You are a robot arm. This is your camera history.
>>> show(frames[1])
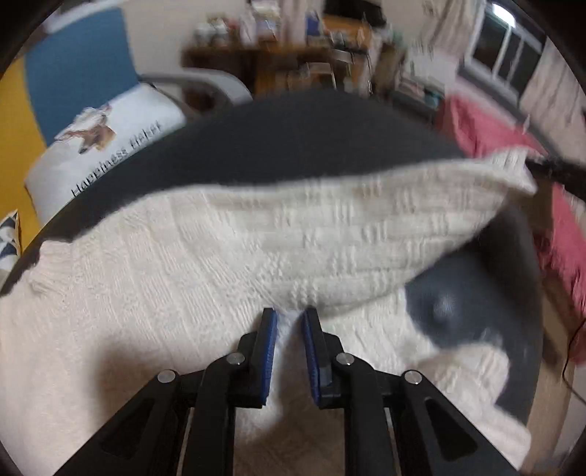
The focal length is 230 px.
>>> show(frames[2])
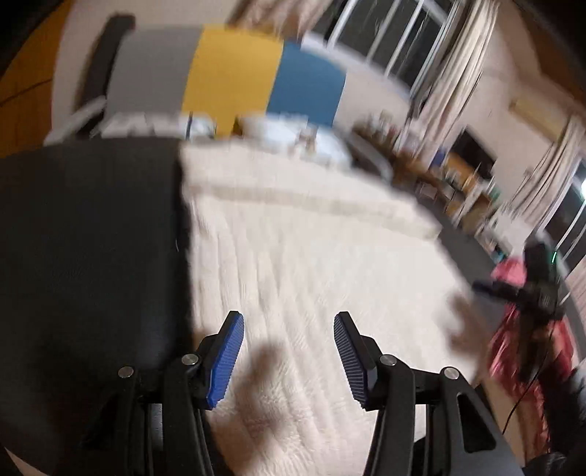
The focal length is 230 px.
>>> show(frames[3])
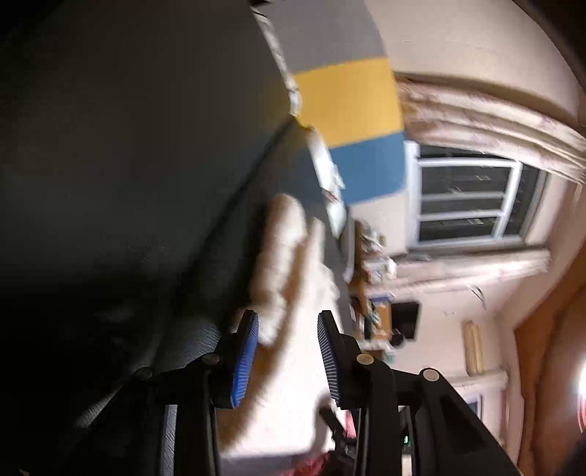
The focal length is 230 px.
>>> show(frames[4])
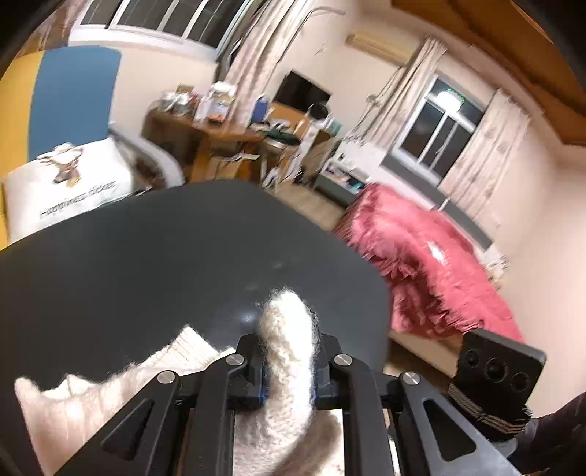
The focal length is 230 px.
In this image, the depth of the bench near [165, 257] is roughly 30.7 cm.
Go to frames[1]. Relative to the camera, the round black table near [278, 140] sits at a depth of 22.2 cm.
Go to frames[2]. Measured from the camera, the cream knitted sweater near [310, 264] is 23.6 cm away.
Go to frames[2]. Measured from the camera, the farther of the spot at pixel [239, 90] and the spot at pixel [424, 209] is the spot at pixel [239, 90].
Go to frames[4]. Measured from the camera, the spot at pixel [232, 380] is 7.1 cm away.
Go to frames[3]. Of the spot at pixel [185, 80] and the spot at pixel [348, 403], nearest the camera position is the spot at pixel [348, 403].
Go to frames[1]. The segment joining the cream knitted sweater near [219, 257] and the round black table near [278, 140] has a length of 16.0 cm.
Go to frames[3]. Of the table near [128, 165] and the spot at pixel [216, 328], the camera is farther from the spot at pixel [216, 328].
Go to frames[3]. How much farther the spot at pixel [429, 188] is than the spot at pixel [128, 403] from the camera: 133.0 cm.
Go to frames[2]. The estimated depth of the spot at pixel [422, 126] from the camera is 133.0 cm.
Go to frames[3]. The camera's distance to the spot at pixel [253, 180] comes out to 19.5 cm.
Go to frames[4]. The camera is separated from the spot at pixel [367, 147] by 246.5 cm.
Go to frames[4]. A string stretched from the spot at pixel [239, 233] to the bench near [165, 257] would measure 16.2 cm.
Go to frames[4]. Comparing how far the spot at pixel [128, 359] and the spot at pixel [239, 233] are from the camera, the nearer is the spot at pixel [128, 359].
